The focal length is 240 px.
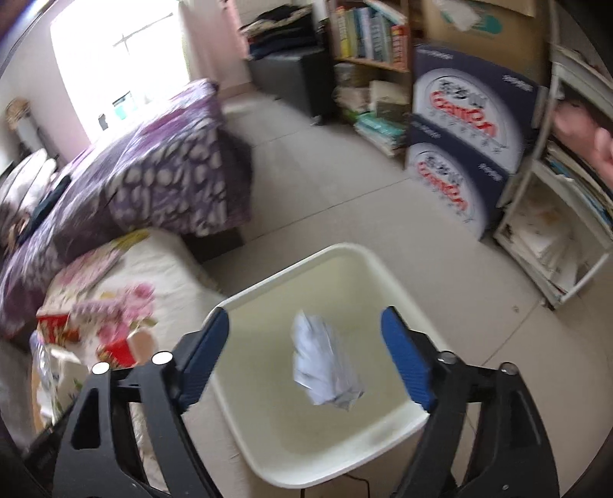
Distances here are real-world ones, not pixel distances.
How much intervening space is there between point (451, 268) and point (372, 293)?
37.2cm

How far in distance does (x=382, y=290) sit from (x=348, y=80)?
3.154ft

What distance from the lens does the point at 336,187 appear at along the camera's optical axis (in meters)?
0.779

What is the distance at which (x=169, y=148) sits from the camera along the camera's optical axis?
40.6cm

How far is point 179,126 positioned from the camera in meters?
0.467

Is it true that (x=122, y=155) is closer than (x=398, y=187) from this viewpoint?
Yes

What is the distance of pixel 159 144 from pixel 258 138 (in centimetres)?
79.1

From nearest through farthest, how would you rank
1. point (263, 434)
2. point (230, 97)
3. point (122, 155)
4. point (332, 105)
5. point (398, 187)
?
point (263, 434) < point (122, 155) < point (398, 187) < point (332, 105) < point (230, 97)

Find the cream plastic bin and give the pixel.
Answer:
(395, 429)

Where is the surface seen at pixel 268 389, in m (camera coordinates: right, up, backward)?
(-0.065, -0.240, -0.354)

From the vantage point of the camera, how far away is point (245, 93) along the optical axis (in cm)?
190.2

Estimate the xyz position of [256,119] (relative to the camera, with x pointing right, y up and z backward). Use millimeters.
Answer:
(-324, 841, -1327)

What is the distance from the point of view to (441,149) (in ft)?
1.792

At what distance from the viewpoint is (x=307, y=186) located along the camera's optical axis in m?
0.806

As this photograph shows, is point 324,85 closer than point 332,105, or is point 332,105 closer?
point 324,85

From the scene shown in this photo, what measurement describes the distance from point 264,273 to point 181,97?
92.2cm

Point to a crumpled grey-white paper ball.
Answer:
(326, 374)

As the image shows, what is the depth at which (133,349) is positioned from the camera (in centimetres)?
20.2

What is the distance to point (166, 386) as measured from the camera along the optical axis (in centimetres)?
5.8
